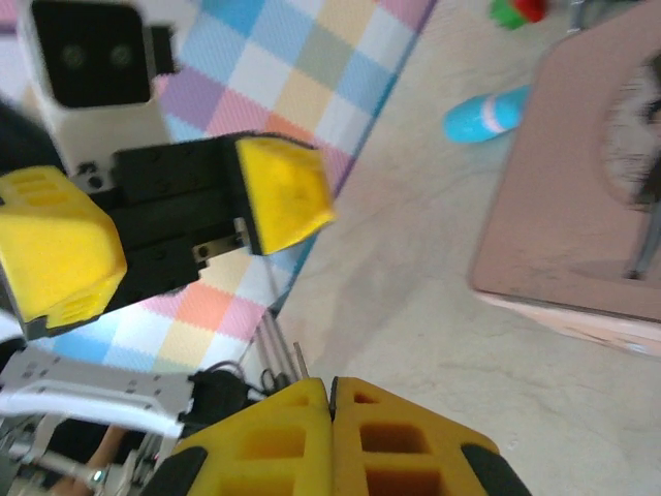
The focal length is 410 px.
- Please tell me the depth of the spot at pixel [577, 212] as seen from the camera. Reply in plain English.
- The camera is separated from the spot at pixel [577, 212] by 204 mm.
- What depth would a depth sensor at the camera report for the spot at pixel [251, 71]? Reply in plain English.
- Judging by eye, the spot at pixel [251, 71] is 706 mm from the camera.
- Which is closer: the spot at pixel [508, 133], the spot at pixel [54, 231]? Reply in plain English.
- In the depth comparison of the spot at pixel [508, 133] and the spot at pixel [54, 231], the closer one is the spot at pixel [54, 231].
